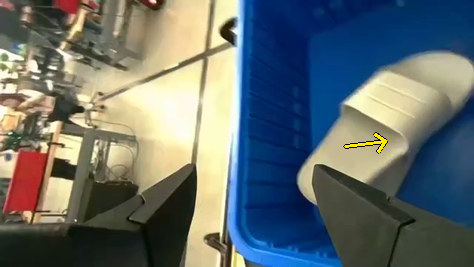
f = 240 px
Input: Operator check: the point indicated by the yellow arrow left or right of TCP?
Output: right
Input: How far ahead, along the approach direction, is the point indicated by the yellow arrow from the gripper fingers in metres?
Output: 0.191 m
